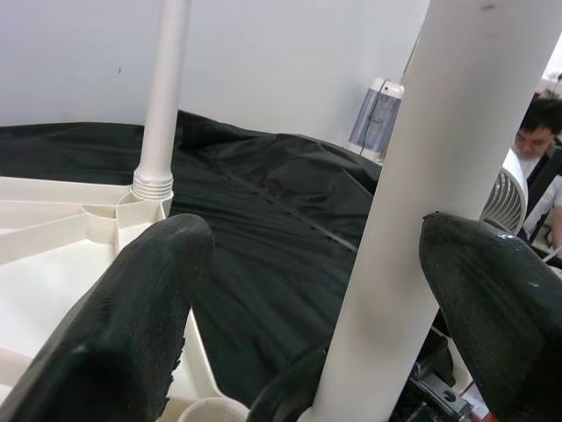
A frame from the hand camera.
### Which is further off, the surface at (436,156) or the surface at (79,242)? Answer in a sentence.
Of the surface at (436,156) and the surface at (79,242), the more distant from the viewpoint is the surface at (79,242).

### distance from camera to the surface at (411,230)? Answer in a sentence.
The distance from the camera to the surface at (411,230) is 10.2 cm.

### What's the as-the-crow-flies distance from the surface at (436,156) to the surface at (37,267)? Answer in a sentence.
From the surface at (436,156) to the surface at (37,267) it is 33.7 cm.

### How far is the surface at (37,267) from me, looking through this camera? Answer in a sentence.
The depth of the surface at (37,267) is 30.5 cm.

### What's the as-the-crow-flies distance from the surface at (79,242) to the surface at (234,187)? Answer in a sentence.
Going straight from the surface at (79,242) to the surface at (234,187) covers 30.3 cm.

### I'm trying to figure out if the surface at (36,266) or the surface at (234,187) is closer to the camera. Which? Answer in a sentence.
Of the surface at (36,266) and the surface at (234,187), the shallower in depth is the surface at (36,266).

